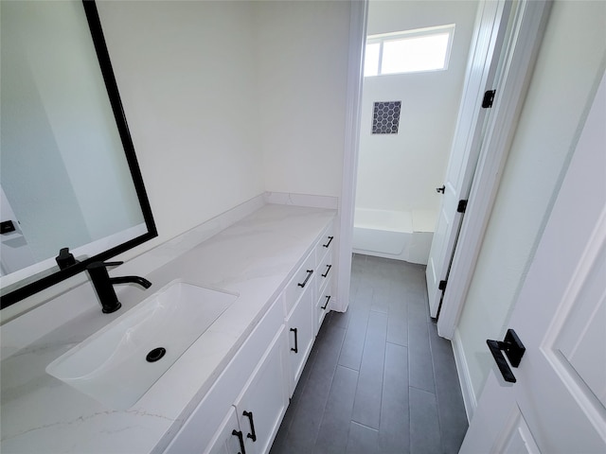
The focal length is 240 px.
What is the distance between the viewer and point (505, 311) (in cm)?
105

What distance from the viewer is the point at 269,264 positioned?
1.08 meters

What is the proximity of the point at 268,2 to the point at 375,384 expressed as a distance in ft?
7.70

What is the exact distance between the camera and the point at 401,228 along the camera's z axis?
287 cm

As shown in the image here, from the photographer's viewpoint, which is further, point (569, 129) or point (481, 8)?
point (481, 8)

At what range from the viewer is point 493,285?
120 centimetres

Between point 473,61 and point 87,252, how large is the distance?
234 centimetres

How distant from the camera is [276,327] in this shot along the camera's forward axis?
1.01 metres

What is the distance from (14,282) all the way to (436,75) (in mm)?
3516

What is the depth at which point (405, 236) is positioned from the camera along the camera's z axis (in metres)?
2.66

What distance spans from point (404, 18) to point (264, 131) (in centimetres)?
221

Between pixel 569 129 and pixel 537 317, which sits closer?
pixel 537 317

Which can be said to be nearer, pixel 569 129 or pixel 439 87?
pixel 569 129

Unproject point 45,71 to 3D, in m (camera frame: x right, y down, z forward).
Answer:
(-0.73, -0.44, 0.69)

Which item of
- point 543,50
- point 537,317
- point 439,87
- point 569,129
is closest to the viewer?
point 537,317

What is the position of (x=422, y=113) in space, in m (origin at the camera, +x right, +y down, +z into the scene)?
(1.40, -1.32, 2.83)

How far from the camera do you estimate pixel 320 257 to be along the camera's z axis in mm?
1537

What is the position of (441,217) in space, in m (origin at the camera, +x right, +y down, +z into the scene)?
(1.14, -0.08, 2.00)

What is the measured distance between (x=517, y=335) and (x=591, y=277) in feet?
0.84

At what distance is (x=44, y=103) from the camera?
698mm

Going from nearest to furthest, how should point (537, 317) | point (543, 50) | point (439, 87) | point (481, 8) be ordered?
1. point (537, 317)
2. point (543, 50)
3. point (481, 8)
4. point (439, 87)

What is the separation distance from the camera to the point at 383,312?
2.03 metres

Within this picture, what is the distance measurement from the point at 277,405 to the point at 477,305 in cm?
121
